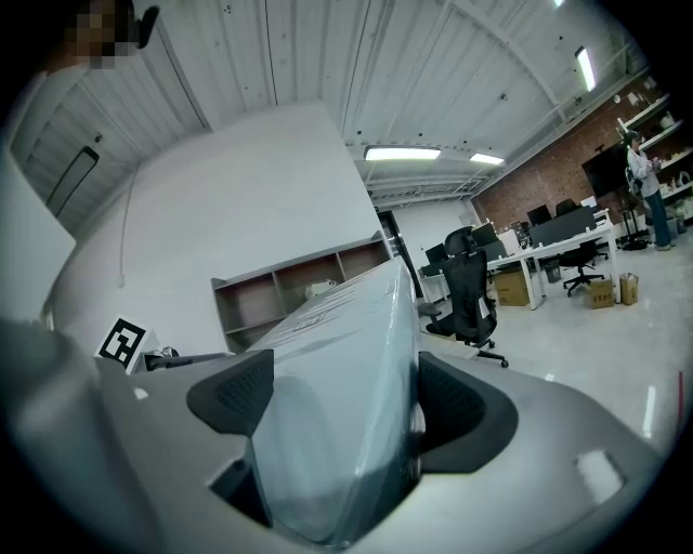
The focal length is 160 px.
**Question:** Work out how far the spot at (220, 173) is from the spot at (449, 381).
Options: 1.43 metres | 2.18 metres
**Answer:** 1.43 metres

**Question:** Which is the more faraway one, the spot at (474, 179) or the spot at (468, 221)?
Options: the spot at (474, 179) | the spot at (468, 221)
**Answer:** the spot at (468, 221)

**Question:** How far back from the lens is the spot at (220, 173)?
Options: 0.41 metres | 0.86 metres | 1.81 metres | 3.80 metres
**Answer:** 0.86 metres

